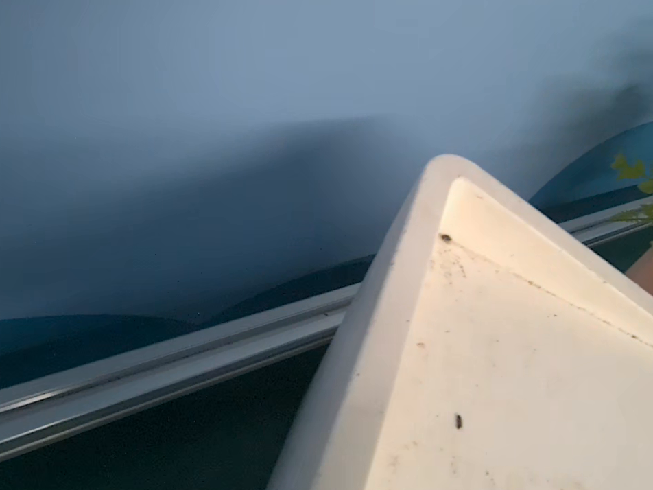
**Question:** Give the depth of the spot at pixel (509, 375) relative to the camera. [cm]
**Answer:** About 18.8 cm

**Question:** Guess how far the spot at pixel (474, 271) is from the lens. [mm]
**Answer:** About 210 mm

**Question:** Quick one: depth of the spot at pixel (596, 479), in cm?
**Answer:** About 17.6 cm

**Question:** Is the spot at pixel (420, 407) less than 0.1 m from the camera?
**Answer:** Nope

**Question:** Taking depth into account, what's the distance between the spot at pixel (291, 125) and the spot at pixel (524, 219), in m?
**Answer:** About 0.148 m

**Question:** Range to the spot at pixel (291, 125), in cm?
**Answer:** About 28.3 cm

